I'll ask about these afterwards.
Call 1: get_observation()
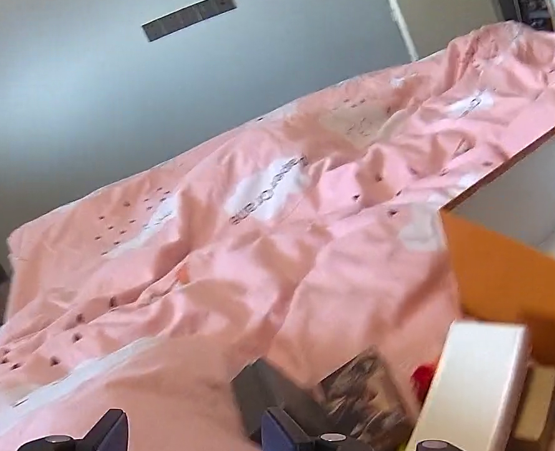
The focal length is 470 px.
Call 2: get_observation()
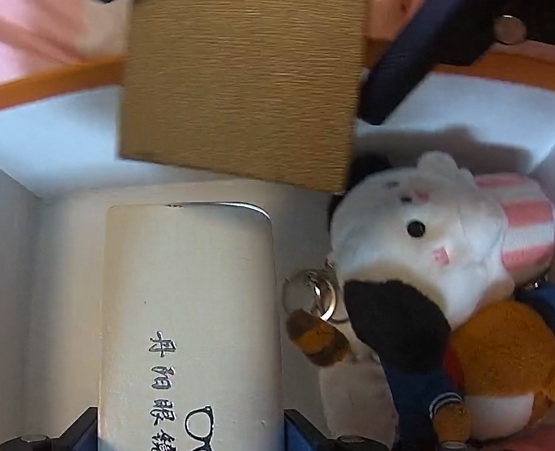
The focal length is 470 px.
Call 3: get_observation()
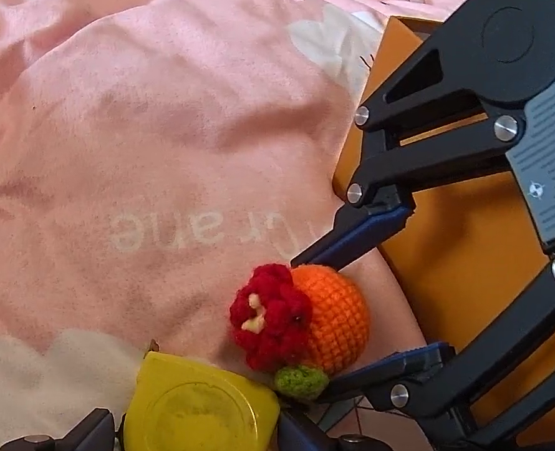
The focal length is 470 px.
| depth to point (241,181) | 22 centimeters |
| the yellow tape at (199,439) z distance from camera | 13 centimeters |
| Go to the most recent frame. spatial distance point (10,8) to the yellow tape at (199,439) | 29 centimeters |
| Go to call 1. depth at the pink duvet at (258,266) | 57 centimeters |
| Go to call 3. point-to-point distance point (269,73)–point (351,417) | 20 centimeters |
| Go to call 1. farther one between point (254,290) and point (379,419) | point (254,290) |
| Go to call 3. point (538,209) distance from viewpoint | 10 centimeters |
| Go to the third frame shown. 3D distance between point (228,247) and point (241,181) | 4 centimeters |
